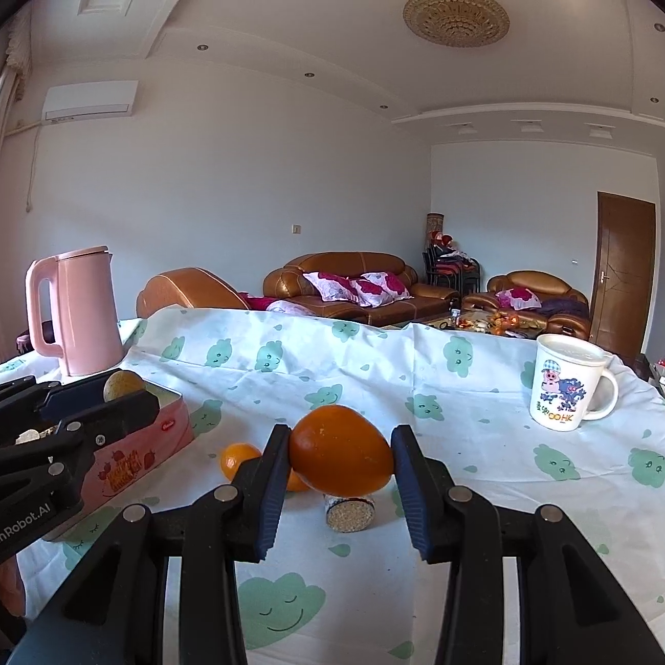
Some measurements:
Ignore everything else; how wide is the orange at (340, 453)?
A: 3.9 centimetres B: 1.8 centimetres C: 8.3 centimetres D: 0.8 centimetres
A

If I drew a straight line from the cartoon mug at (570, 366) to the pink kettle at (87, 345), how long would it be?
A: 25.4 centimetres B: 42.0 centimetres C: 15.4 centimetres D: 69.4 centimetres
D

What's the depth to the cartoon mug?
A: 17.8 centimetres B: 42.0 centimetres C: 27.3 centimetres D: 11.6 centimetres
C

Please tell me the depth of the orange at (340, 453) as seen from the camera.
A: 10.5 centimetres B: 4.2 centimetres C: 6.6 centimetres D: 2.6 centimetres
A

